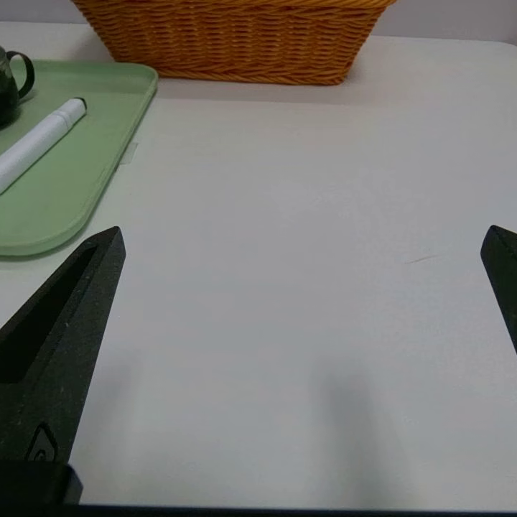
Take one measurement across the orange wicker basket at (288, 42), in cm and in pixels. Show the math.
Real size ≈ 23.7 cm
Edges: (103, 42), (363, 42)
Size in the image = 363 − 103 = 260 px
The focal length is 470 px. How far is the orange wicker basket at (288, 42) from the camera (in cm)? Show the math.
Depth = focal length × real size / size in the image = 470 × 23.7 / 260 = 42.8 cm
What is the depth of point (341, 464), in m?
0.179
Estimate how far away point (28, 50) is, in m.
0.494
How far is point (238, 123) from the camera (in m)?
0.386
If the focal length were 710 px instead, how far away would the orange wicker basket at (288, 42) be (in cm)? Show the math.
Depth = focal length × real size / size in the image = 710 × 23.7 / 260 = 64.7 cm
